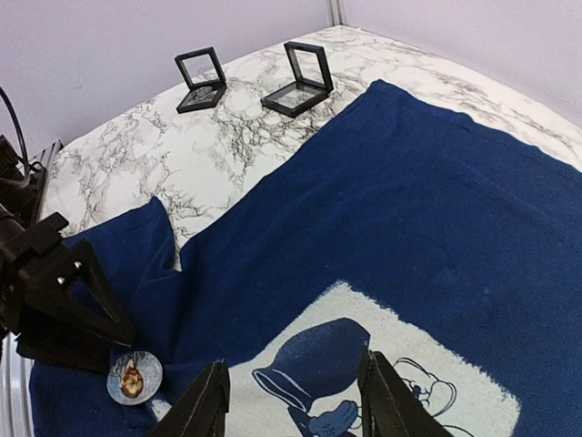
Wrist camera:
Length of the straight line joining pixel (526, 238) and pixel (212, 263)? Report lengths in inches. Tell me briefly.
About 10.5 inches.

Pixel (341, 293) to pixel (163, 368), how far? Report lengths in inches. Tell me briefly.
approx 5.5 inches

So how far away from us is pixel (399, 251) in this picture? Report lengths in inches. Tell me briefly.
9.0 inches, roughly.

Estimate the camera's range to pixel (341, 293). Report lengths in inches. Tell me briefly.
8.5 inches from the camera.

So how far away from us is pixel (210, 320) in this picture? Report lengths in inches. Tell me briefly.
It's roughly 8.7 inches from the lens.

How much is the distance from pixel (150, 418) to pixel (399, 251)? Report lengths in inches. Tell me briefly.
Best guess: 8.7 inches.

